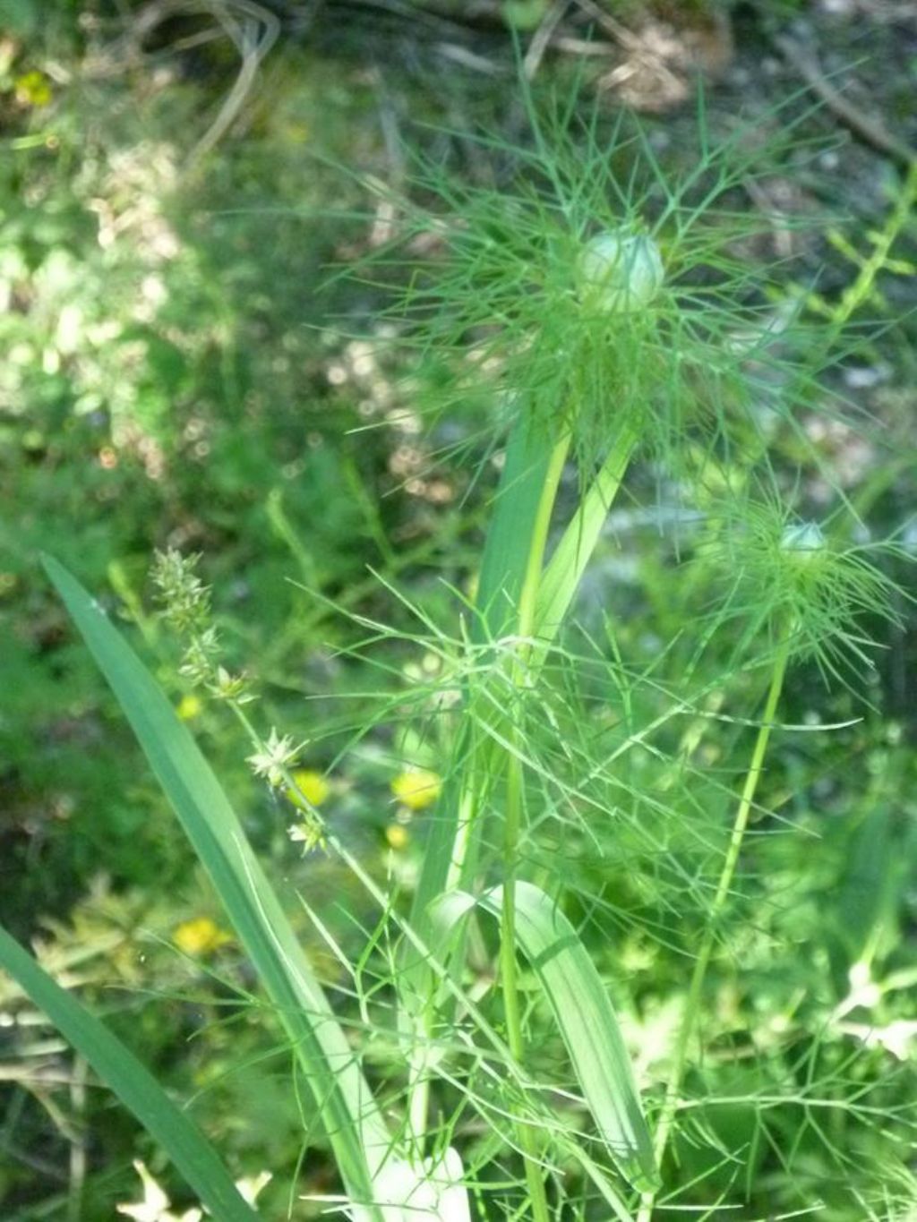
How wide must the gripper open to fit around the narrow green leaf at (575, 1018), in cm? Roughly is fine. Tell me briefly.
1 centimetre, roughly.

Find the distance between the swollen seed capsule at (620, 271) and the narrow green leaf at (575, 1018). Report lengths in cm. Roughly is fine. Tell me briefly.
Just about 12 centimetres.

